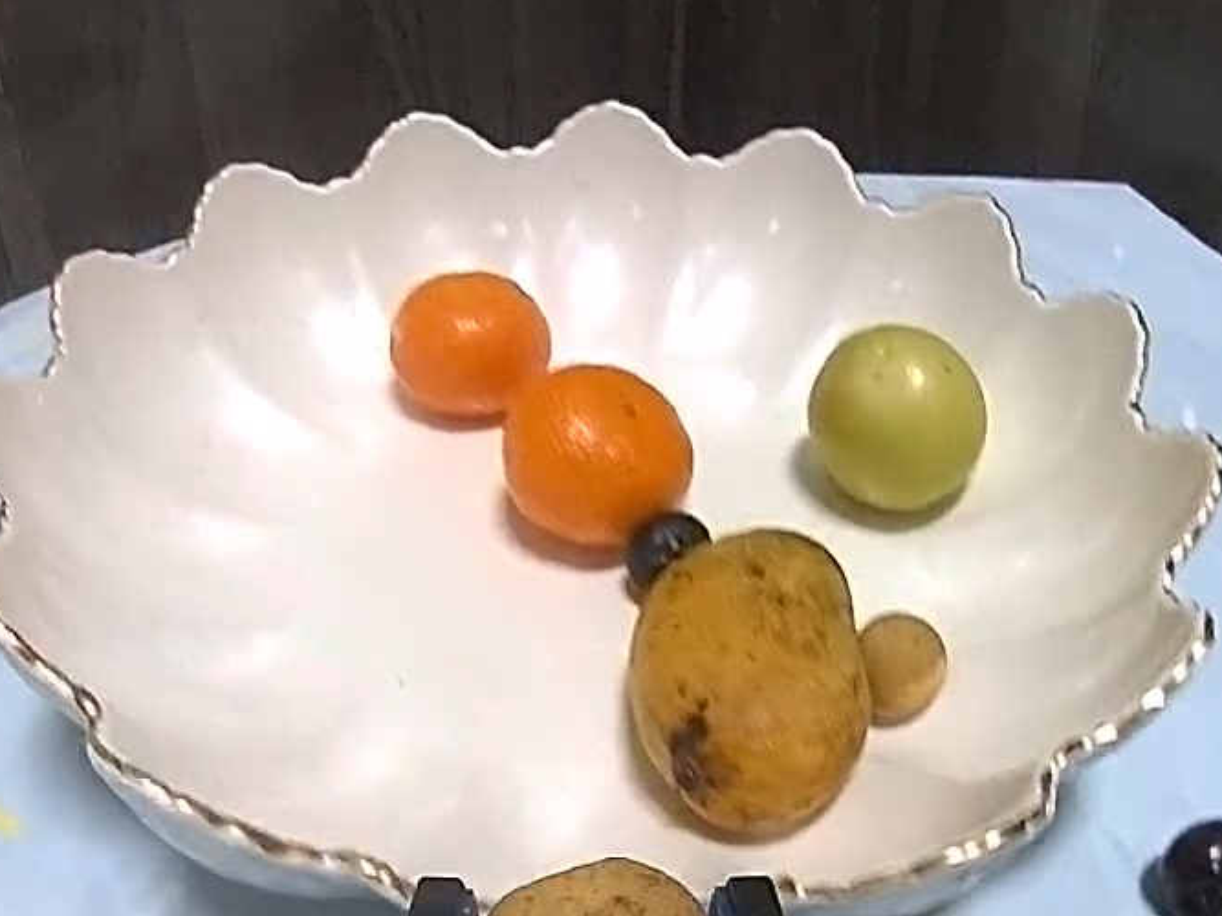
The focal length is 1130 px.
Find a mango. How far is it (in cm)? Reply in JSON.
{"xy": [753, 682], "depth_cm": 20.7}
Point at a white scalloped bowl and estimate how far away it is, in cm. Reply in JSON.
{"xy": [240, 554], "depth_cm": 27.4}
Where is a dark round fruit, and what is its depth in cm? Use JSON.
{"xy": [1221, 887], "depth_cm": 20.1}
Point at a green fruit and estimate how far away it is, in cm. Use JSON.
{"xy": [894, 416], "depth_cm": 26.7}
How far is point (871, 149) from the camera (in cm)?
60.0
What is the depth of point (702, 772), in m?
0.205
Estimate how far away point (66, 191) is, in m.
0.425
